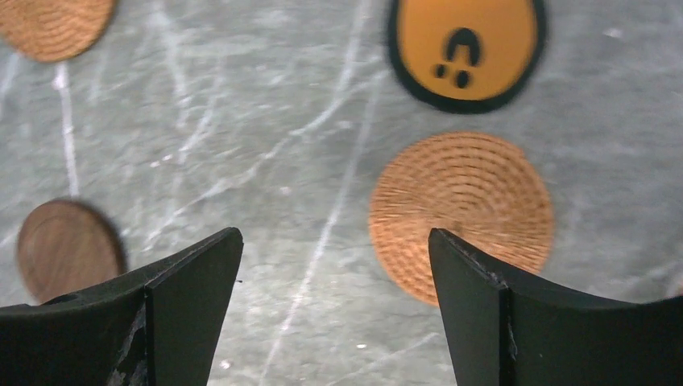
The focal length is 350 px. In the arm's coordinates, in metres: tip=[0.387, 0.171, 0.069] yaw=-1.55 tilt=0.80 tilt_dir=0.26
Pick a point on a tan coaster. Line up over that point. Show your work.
Tan coaster: at (461, 212)
Spot straight below the gripper: (362, 213)
Gap right in the image: about 0.055 m
Gap up in the image: about 0.004 m
Image right, in the arm's axes = (cos(yaw), sin(yaw)) = (cos(-1.55), sin(-1.55)) = (0.021, -1.000)
Image up, in the arm's axes = (-sin(yaw), cos(yaw)) = (1.000, 0.021)
Move = gap right * image right + gap up * image up = 0.055 * (0.021, -1.000) + 0.004 * (1.000, 0.021) = (0.005, -0.055) m
Target = tip + move = (0.387, 0.171) + (0.005, -0.055) = (0.392, 0.116) m
Distance to move = sqrt(0.005^2 + (-0.055)^2) = 0.055 m
Lined up before the move (within 0.02 m)? 0.055 >= 0.02, so no
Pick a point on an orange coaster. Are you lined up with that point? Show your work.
Orange coaster: at (465, 48)
Spot straight below the gripper: (362, 213)
Gap right in the image: about 0.055 m
Gap up in the image: about 0.091 m
Image right, in the arm's axes = (cos(yaw), sin(yaw)) = (cos(-1.55), sin(-1.55)) = (0.021, -1.000)
Image up, in the arm's axes = (-sin(yaw), cos(yaw)) = (1.000, 0.021)
Move = gap right * image right + gap up * image up = 0.055 * (0.021, -1.000) + 0.091 * (1.000, 0.021) = (0.092, -0.053) m
Target = tip + move = (0.387, 0.171) + (0.092, -0.053) = (0.479, 0.118) m
Distance to move = sqrt(0.092^2 + (-0.053)^2) = 0.106 m
Lined up (within 0.02 m)? 0.106 >= 0.02, so no
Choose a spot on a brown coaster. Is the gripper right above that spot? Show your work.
Brown coaster: at (68, 250)
Spot straight below the gripper: (362, 213)
Gap right in the image: about -0.214 m
Gap up in the image: about -0.034 m
Image right, in the arm's axes = (cos(yaw), sin(yaw)) = (cos(-1.55), sin(-1.55)) = (0.021, -1.000)
Image up, in the arm's axes = (-sin(yaw), cos(yaw)) = (1.000, 0.021)
Move = gap right * image right + gap up * image up = -0.214 * (0.021, -1.000) + (-0.034) * (1.000, 0.021) = (-0.038, 0.213) m
Target = tip + move = (0.387, 0.171) + (-0.038, 0.213) = (0.349, 0.384) m
Distance to move = sqrt((-0.038)^2 + 0.213^2) = 0.216 m
Lined up (within 0.02 m)? 0.216 >= 0.02, so no
